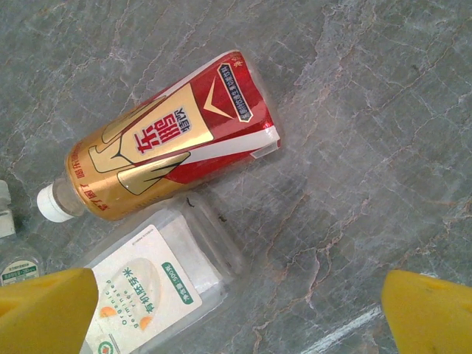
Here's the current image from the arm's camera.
From where this photo was taken, how far away is the bottle at (209, 123)? A rough figure will do. 7 inches
I'm wondering whether the bottle at (209, 123) is less wide than 1 inch. Yes or no? no
